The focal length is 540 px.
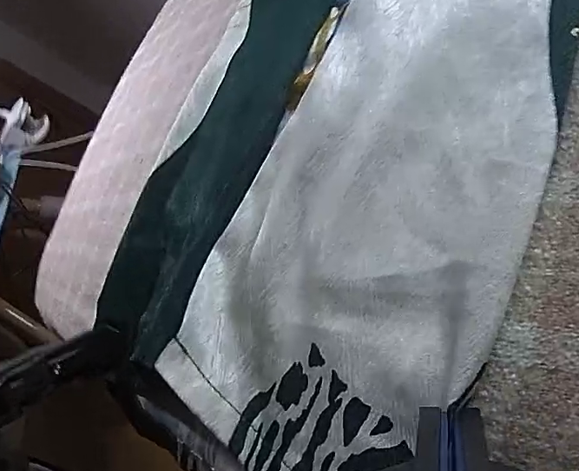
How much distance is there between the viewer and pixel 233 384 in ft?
0.599

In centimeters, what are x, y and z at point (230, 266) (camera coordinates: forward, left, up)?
(20.6, 2.3, -1.1)

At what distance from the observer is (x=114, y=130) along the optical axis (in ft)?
1.558

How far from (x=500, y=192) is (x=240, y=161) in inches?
5.03

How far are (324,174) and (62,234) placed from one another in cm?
39.1

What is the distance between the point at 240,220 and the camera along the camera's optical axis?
0.699 feet

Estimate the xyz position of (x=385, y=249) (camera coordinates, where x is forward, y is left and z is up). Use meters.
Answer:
(0.152, -0.028, -0.004)

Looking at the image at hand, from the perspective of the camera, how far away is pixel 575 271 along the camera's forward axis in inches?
4.62

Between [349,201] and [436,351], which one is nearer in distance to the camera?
[436,351]

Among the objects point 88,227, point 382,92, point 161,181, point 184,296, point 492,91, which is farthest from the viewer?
point 88,227

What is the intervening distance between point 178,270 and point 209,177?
45 millimetres

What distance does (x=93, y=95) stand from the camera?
5.463 ft

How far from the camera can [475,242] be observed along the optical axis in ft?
0.443

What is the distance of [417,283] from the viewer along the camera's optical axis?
0.464 ft

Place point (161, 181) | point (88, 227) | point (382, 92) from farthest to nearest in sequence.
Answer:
1. point (88, 227)
2. point (161, 181)
3. point (382, 92)

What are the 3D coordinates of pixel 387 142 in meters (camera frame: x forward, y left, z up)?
(0.168, -0.031, 0.030)

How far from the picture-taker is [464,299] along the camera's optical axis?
0.132 meters

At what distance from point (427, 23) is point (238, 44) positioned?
147 millimetres

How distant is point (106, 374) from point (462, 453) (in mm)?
208

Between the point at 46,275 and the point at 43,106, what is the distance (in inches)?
48.01

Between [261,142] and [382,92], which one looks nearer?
[382,92]

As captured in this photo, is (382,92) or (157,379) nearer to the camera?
(382,92)

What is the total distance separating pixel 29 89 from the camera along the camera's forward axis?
1.463 meters
